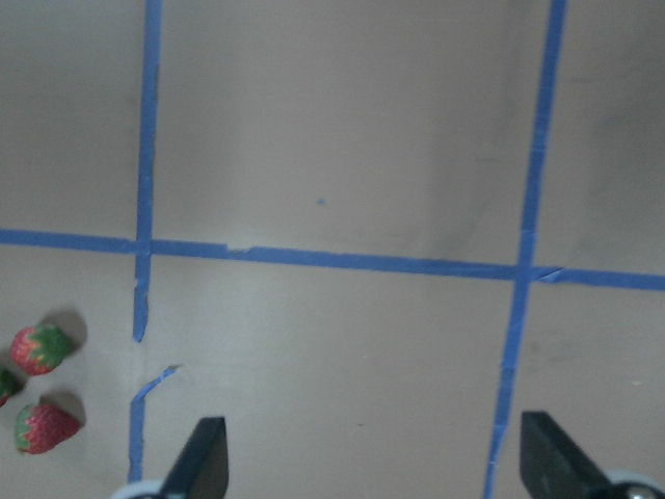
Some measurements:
how far away is the spot at pixel <508, 22> from the camera in this shot
Answer in a sentence. -> The depth at the spot at pixel <508, 22> is 11.2 inches.
Is the spot at pixel <416, 464> less than 8 inches out from the lens? -> No
Quick check: how far is the spot at pixel <294, 401> from the spot at pixel <410, 326>? Answer in a sentence. -> distance from the spot at pixel <294, 401> to the spot at pixel <410, 326> is roughly 3.6 inches
What's the depth of the spot at pixel <88, 268> in this frame? Answer in a sentence. -> The spot at pixel <88, 268> has a depth from the camera of 12.2 inches.
How far does the camera sit from the spot at pixel <554, 369>? Answer in a sentence. -> The spot at pixel <554, 369> lies at roughly 12.2 inches from the camera.
Estimate the distance between the camera and the spot at pixel <38, 342>. Answer in a sentence. -> Seen from the camera, the spot at pixel <38, 342> lies at a depth of 11.4 inches.
How much distance lies between the spot at pixel <88, 268> and the spot at pixel <416, 464>, point to point? Answer in a sentence. -> The spot at pixel <88, 268> and the spot at pixel <416, 464> sit about 9.8 inches from each other.
